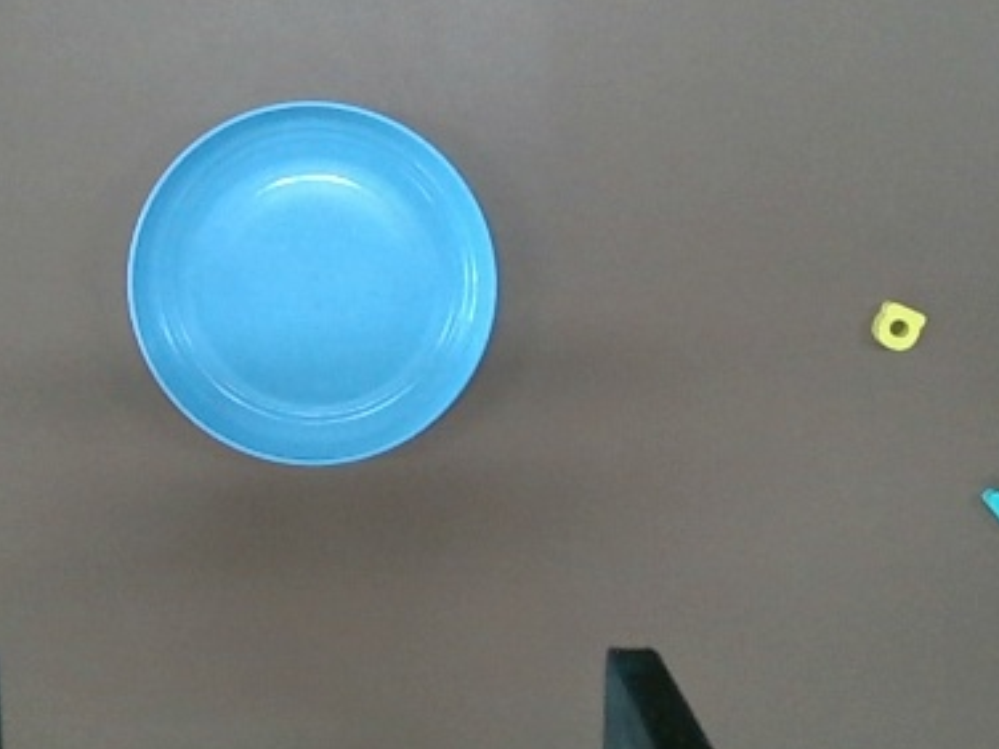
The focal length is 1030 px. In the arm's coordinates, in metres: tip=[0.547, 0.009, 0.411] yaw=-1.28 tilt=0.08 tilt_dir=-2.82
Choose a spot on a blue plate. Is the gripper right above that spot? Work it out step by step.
Blue plate: at (312, 285)
Spot straight below the gripper: (349, 270)
Gap right in the picture ≈ -0.021 m
Gap up in the picture ≈ -0.007 m
Picture right, in the arm's axes = (cos(yaw), sin(yaw)) = (cos(-1.28), sin(-1.28)) = (0.287, -0.958)
Picture up, in the arm's axes = (-sin(yaw), cos(yaw)) = (0.958, 0.287)
Move = gap right * picture right + gap up * picture up = -0.021 * (0.287, -0.958) + (-0.007) * (0.958, 0.287) = (-0.013, 0.018) m
Target = tip + move = (0.547, 0.009) + (-0.013, 0.018) = (0.534, 0.027) m
Length of the move = sqrt((-0.013)^2 + 0.018^2) = 0.022 m
Lined up (within 0.02 m)? 0.022 >= 0.02, so no
